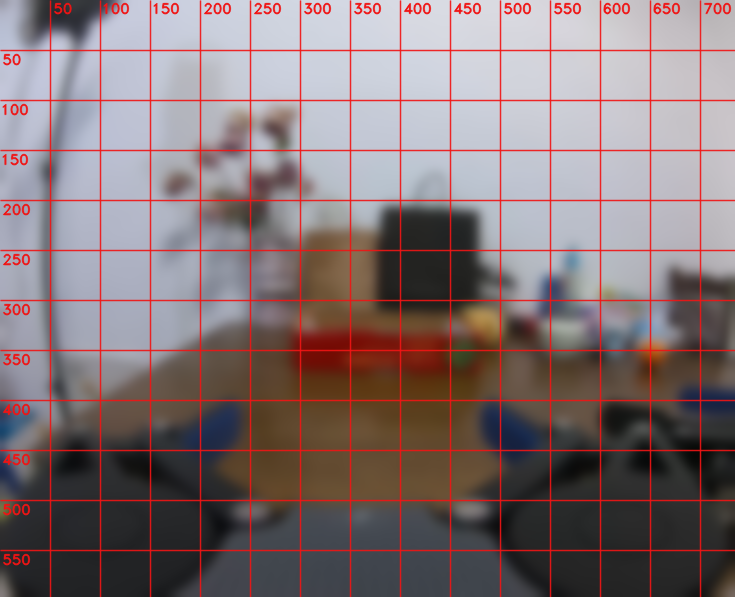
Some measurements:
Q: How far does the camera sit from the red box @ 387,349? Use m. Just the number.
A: 0.612
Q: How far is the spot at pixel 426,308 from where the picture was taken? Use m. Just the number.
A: 0.944
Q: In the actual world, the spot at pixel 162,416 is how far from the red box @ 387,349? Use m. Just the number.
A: 0.363
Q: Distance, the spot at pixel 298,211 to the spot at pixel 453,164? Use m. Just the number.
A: 0.460
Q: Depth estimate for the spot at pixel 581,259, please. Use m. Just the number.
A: 1.047
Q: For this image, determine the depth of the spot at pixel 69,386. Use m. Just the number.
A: 1.061
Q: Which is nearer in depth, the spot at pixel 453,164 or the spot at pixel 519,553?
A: spot at pixel 519,553
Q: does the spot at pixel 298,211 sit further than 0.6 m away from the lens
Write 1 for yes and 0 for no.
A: 1
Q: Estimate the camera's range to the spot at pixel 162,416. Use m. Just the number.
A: 0.409
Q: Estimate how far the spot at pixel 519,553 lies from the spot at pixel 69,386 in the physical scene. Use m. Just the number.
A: 1.567
